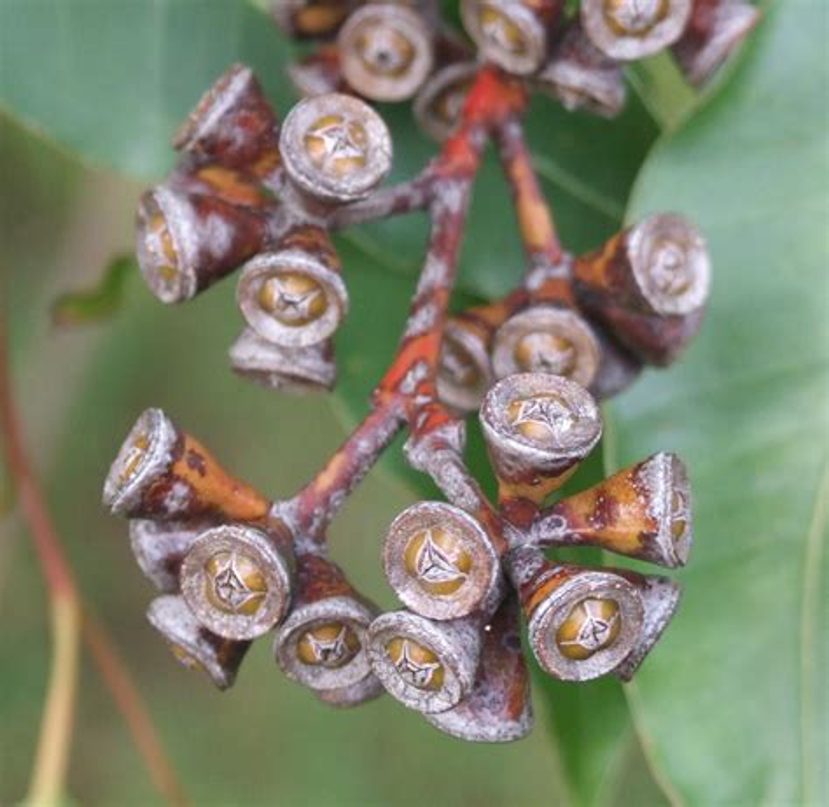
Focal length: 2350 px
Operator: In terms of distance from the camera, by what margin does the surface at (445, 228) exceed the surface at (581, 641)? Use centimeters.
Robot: 2.4
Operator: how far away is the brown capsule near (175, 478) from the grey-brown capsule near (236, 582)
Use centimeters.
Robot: 1.0
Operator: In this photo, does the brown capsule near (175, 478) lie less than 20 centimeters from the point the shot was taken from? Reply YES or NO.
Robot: YES
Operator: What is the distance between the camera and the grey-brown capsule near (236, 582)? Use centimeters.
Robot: 16.0
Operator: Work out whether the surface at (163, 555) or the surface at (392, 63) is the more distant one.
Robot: surface at (392, 63)
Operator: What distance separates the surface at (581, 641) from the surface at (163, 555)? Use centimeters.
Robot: 3.2
